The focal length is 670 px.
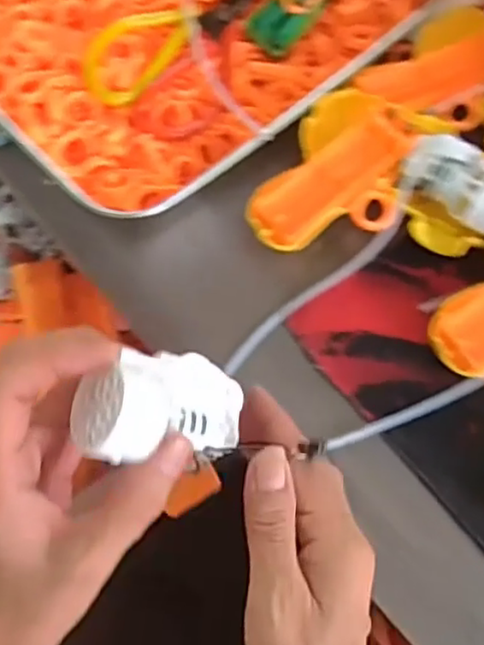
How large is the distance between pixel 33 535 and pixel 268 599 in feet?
0.294

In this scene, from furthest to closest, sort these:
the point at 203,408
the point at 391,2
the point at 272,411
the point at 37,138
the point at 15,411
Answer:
1. the point at 391,2
2. the point at 37,138
3. the point at 272,411
4. the point at 203,408
5. the point at 15,411

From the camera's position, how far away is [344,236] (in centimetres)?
42.5

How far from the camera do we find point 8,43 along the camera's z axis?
0.420m

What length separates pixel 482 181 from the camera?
0.389 m

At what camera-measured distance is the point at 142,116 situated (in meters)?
0.410

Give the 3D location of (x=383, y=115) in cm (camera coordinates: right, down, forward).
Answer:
(8.8, -13.0, 41.4)

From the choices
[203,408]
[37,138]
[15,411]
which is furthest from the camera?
[37,138]

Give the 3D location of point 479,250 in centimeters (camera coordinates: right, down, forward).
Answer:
(14.3, -4.4, 40.3)

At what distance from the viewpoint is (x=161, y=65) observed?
0.417m

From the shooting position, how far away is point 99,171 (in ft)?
1.279

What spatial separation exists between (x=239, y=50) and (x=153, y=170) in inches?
4.29

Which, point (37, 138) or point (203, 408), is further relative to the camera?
point (37, 138)

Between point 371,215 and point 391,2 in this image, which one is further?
point 391,2

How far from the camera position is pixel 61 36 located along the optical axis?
422 millimetres

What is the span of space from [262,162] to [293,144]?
2.3cm

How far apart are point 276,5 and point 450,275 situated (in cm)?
21.2

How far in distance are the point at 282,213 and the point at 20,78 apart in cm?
18.4

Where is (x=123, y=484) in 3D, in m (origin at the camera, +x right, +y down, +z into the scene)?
(-0.043, 0.059, 0.243)

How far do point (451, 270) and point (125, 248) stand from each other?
203 millimetres

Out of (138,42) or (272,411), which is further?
(138,42)

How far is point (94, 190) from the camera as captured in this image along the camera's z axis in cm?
38.6

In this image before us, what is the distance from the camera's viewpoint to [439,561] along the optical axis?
1.156 feet
